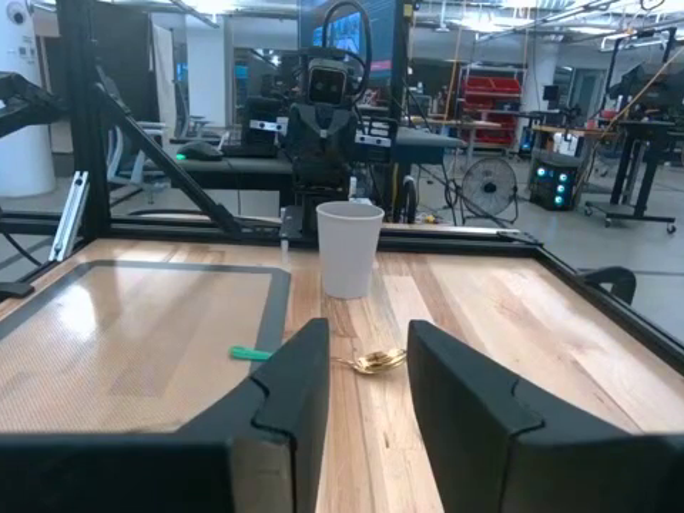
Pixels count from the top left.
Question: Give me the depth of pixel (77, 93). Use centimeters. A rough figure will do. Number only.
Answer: 66

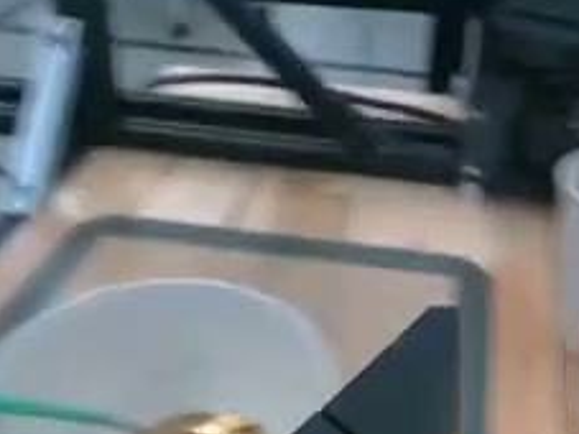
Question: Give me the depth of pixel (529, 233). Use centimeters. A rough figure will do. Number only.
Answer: 61

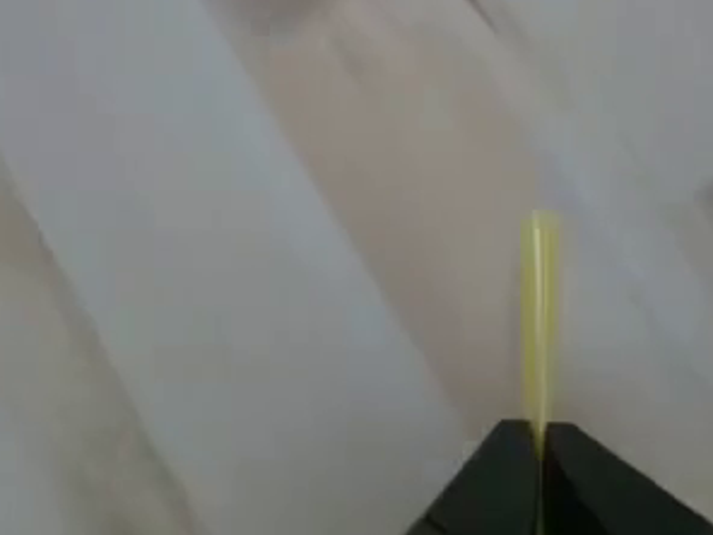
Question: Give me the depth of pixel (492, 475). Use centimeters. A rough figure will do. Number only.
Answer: 8

